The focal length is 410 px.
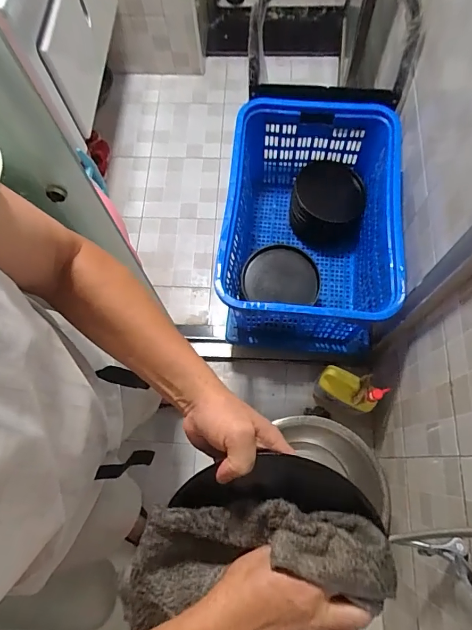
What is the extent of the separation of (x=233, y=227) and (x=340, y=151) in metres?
0.489

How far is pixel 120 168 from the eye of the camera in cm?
162.3

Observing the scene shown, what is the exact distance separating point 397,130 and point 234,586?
3.912ft

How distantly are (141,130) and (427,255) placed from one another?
4.116 ft

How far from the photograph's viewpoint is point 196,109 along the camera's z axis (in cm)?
174.0

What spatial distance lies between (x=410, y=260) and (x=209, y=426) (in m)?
0.830

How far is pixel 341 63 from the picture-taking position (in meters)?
1.689

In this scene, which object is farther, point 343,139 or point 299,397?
point 299,397

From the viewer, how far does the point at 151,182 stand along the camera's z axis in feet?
5.303

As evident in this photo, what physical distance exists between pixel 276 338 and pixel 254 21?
0.879 meters

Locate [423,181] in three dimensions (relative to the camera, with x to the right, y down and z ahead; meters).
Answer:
(0.472, -0.335, 1.022)

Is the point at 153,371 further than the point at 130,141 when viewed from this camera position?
No

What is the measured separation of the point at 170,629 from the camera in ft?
1.158

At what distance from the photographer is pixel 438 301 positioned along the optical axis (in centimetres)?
90.7

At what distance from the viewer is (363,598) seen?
1.210ft

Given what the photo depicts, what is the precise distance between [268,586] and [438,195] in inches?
35.55

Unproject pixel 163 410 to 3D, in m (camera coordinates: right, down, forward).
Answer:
(-0.249, 0.325, 1.389)

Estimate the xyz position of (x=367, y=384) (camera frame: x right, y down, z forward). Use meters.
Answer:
(0.379, 0.200, 1.164)

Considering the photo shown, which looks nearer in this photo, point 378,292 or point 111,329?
point 111,329

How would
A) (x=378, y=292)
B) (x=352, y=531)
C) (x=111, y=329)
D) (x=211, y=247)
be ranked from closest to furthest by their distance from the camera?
(x=352, y=531), (x=111, y=329), (x=378, y=292), (x=211, y=247)

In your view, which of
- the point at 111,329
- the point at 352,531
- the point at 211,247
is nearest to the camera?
the point at 352,531

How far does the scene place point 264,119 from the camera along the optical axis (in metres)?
1.205

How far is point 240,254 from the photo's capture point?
1.151 metres
